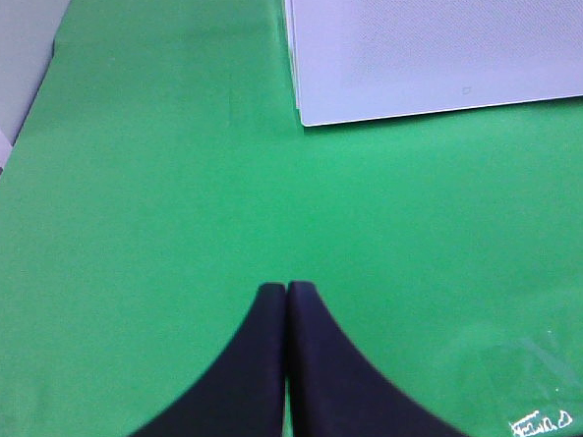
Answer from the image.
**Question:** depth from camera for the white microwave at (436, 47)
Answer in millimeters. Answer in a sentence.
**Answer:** In this image, the depth of the white microwave at (436, 47) is roughly 447 millimeters.

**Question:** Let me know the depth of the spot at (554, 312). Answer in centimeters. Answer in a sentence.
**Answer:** The spot at (554, 312) sits 37.5 centimeters from the camera.

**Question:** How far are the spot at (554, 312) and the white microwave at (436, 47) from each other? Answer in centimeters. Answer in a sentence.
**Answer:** The direct distance between the spot at (554, 312) and the white microwave at (436, 47) works out to 24.9 centimeters.

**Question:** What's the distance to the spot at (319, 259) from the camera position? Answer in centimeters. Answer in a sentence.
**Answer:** The spot at (319, 259) sits 42.0 centimeters from the camera.

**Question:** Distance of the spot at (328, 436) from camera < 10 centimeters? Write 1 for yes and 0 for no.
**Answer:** 1

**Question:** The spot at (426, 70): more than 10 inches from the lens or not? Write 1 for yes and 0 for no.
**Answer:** 1

